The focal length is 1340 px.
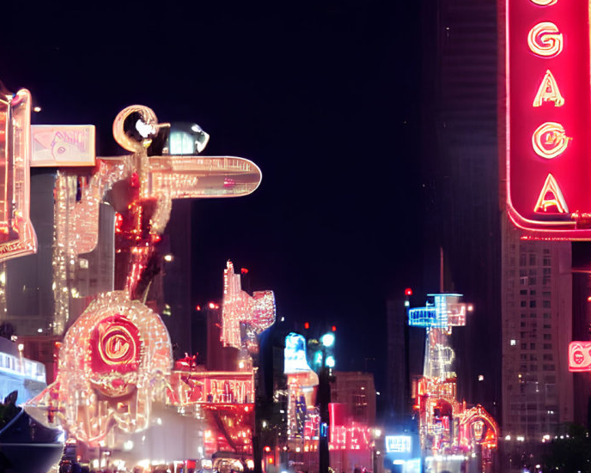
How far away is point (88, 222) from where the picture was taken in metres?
65.7

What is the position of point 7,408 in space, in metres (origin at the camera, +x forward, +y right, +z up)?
(61.59, -13.21, -7.87)

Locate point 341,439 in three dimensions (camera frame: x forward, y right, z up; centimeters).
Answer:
(6127, 210, -928)

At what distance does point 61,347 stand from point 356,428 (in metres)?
15.0

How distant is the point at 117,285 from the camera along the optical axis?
6343 centimetres

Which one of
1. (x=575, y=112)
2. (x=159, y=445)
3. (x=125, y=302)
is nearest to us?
(x=575, y=112)

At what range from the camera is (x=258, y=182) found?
75.7 m

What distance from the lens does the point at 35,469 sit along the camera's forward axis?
4574 cm

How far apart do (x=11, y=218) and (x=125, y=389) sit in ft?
65.7

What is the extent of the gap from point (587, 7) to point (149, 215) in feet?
122

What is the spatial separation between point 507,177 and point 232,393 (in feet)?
129

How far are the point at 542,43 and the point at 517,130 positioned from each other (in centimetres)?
213

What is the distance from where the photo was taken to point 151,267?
61.5 metres

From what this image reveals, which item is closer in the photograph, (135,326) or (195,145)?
(135,326)

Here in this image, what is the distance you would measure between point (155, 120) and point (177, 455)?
2012 centimetres

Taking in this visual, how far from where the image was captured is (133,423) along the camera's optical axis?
6060cm

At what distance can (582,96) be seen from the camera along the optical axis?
29391 millimetres

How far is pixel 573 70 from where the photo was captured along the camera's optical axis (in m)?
29.5

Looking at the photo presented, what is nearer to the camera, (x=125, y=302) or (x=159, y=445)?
(x=125, y=302)

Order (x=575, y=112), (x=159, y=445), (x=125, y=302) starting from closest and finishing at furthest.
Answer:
1. (x=575, y=112)
2. (x=125, y=302)
3. (x=159, y=445)

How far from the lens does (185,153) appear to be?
74.0m

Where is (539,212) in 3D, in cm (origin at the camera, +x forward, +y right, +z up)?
(2905, 533, 52)
